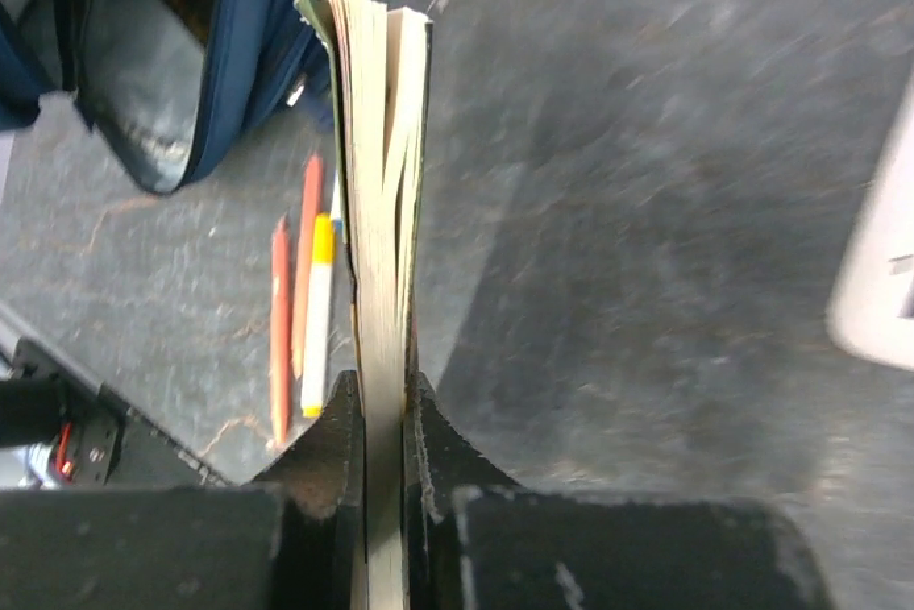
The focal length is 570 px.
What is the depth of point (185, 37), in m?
0.326
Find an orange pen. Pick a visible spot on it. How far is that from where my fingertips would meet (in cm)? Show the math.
Where the fingertips would meet: pixel (387, 382), depth ≈ 15.0 cm
Orange pen: pixel (312, 177), depth ≈ 35.4 cm
Ahead = object depth − fingertip depth = 35.4 − 15.0 = 20.4 cm
Right of the fingertips ≈ -4.9 cm
Down from the fingertips ≈ -10.4 cm
Total distance = √(ahead² + right² + down²) = √(20.4² + (-4.9)² + (-10.4)²) = 23.4 cm
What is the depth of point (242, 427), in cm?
39.3
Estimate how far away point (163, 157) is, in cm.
34.8
